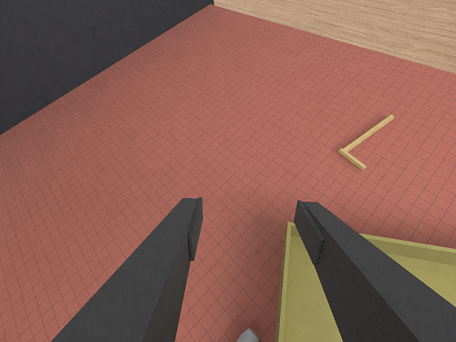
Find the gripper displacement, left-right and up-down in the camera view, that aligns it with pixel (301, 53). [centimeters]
10.6 right and 10.3 up
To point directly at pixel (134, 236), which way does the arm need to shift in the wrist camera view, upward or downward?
down
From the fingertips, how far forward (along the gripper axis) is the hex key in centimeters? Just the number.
14.8
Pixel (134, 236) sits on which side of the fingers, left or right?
left
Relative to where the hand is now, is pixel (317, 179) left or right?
right
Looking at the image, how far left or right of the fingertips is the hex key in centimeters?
13.9 right
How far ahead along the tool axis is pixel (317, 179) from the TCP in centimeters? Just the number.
12.1
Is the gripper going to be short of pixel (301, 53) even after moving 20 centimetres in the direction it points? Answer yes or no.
yes
